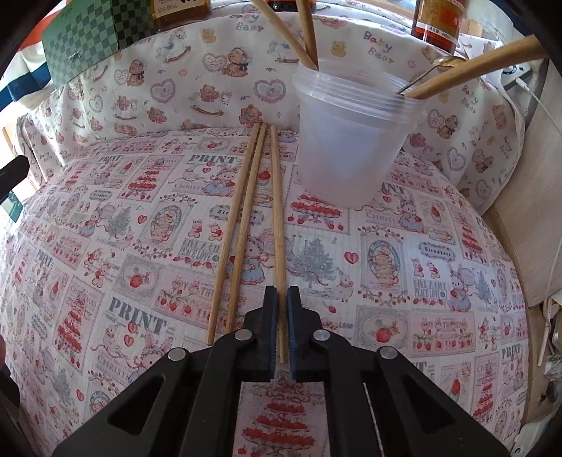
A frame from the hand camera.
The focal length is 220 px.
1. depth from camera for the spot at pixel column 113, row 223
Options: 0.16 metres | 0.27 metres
0.16 metres
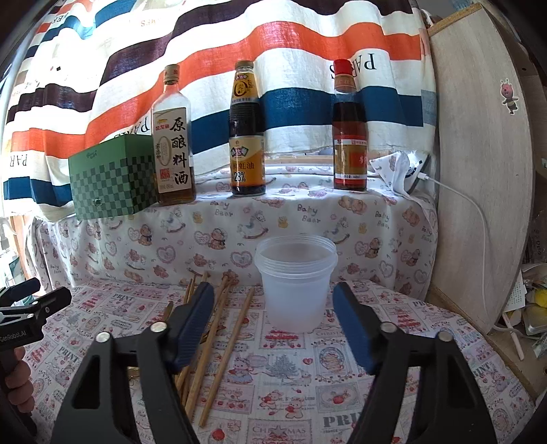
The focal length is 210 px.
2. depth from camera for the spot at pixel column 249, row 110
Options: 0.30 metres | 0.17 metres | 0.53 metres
0.30 metres
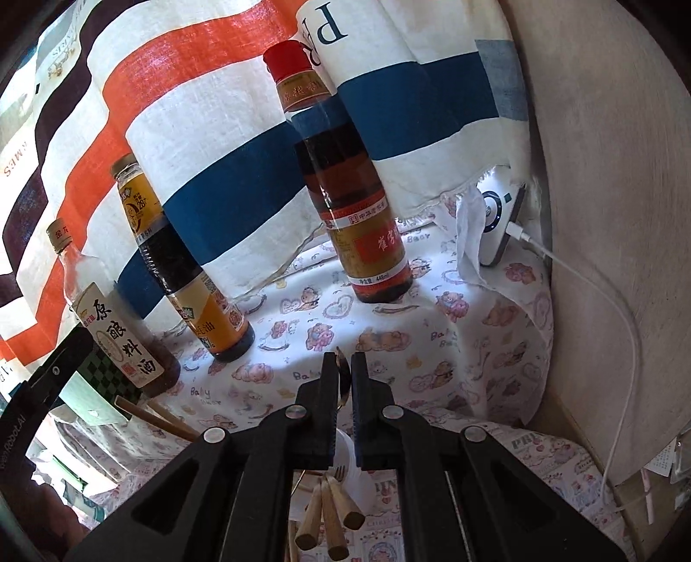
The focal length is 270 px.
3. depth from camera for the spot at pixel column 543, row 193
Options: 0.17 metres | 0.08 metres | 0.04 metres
0.17 metres
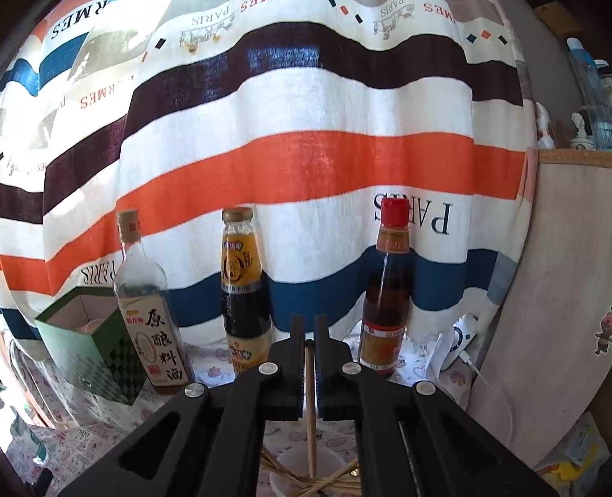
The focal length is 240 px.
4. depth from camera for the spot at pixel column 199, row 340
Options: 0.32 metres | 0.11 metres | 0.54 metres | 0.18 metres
0.32 metres
